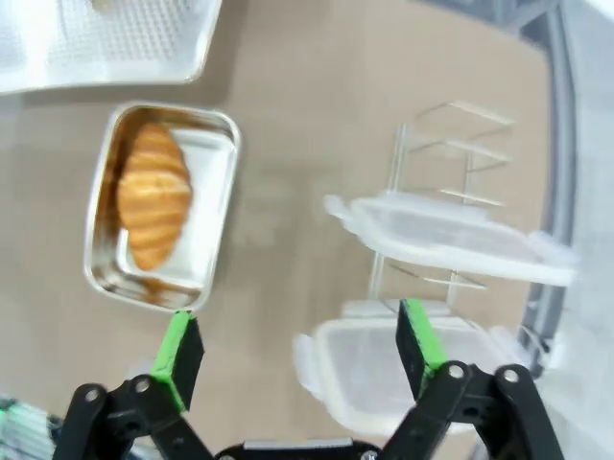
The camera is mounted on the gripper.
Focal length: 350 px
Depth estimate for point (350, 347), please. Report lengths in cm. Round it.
Approximately 30cm.

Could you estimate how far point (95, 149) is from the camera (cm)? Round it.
Approximately 33cm.

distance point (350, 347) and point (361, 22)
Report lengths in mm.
Approximately 334mm.

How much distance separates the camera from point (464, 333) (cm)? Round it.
Approximately 34cm.

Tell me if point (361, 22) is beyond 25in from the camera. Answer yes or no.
No.

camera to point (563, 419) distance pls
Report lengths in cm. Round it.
Approximately 98cm.

